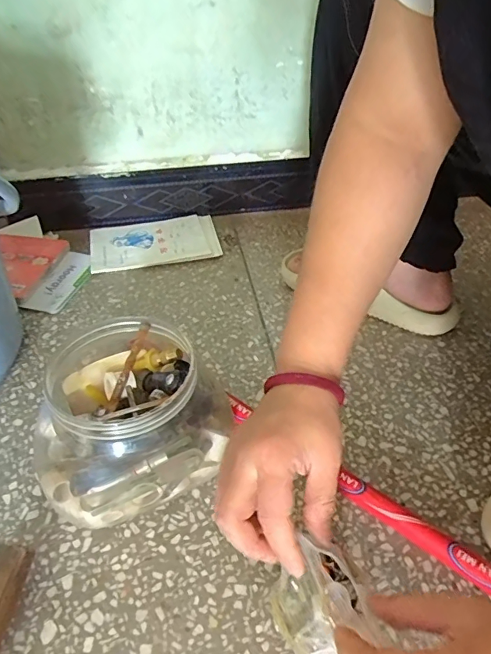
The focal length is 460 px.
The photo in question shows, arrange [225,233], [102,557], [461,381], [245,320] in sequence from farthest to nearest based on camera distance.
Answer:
1. [225,233]
2. [245,320]
3. [461,381]
4. [102,557]

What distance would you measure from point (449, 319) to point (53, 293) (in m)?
0.54

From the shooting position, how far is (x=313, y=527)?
0.966 ft

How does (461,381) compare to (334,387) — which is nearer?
(334,387)

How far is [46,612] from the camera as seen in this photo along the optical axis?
362mm

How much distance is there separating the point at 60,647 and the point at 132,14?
2.392 ft

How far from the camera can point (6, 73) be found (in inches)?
26.01

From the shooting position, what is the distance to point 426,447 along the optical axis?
475 mm

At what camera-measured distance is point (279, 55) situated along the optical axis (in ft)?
2.28

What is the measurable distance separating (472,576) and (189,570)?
0.751 feet

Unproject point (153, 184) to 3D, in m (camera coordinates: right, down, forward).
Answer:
(-0.156, -0.243, 0.779)

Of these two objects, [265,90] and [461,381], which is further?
[265,90]

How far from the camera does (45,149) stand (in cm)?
72.9

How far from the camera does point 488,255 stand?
2.415 ft

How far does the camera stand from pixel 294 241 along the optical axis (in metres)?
0.77

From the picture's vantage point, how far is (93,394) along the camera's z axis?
1.486 feet

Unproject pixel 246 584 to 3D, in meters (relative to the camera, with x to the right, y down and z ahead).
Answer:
(0.001, 0.213, 0.378)

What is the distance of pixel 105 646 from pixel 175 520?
0.11 meters

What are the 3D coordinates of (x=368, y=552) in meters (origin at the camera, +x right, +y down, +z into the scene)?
(0.106, 0.195, 0.397)

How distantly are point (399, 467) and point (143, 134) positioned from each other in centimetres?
61.4

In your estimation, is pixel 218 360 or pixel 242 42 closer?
pixel 218 360

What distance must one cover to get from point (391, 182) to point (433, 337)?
322mm

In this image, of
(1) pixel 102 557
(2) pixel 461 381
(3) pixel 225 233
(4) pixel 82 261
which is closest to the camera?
(1) pixel 102 557
